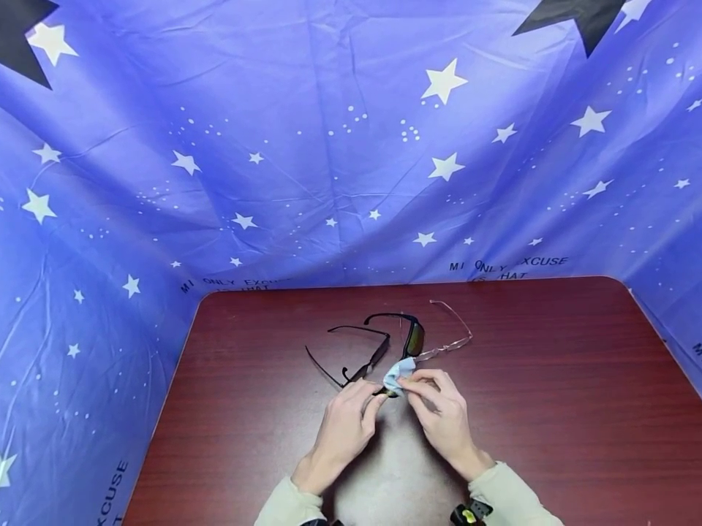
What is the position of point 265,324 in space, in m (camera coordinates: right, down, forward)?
(-0.189, 0.153, 0.766)

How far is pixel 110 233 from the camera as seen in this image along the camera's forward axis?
0.580 m

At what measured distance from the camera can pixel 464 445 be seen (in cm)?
45.1

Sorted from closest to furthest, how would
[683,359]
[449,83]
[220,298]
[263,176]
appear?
[449,83] → [263,176] → [683,359] → [220,298]

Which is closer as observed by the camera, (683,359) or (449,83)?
(449,83)

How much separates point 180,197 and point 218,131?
179 mm

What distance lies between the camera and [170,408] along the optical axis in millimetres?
666

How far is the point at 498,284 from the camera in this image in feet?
2.749

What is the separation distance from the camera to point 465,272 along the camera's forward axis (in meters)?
0.803

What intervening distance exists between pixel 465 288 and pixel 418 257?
0.177 m

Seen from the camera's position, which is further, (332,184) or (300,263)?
(300,263)

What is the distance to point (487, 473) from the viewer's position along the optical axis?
0.427 m

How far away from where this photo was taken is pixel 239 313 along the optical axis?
80.1 cm

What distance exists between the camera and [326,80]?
1.341ft

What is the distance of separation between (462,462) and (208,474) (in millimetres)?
431

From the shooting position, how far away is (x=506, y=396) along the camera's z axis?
62.4 centimetres

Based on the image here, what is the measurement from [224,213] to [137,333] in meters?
0.284

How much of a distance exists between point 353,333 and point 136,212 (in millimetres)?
481

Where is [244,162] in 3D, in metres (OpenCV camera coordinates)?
(-0.151, -0.158, 0.491)

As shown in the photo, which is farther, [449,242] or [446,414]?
[449,242]

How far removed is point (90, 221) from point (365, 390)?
1.673ft

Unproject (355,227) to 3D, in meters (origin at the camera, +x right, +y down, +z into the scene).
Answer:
(0.009, -0.071, 0.611)

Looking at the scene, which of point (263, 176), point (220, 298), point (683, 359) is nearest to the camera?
point (263, 176)
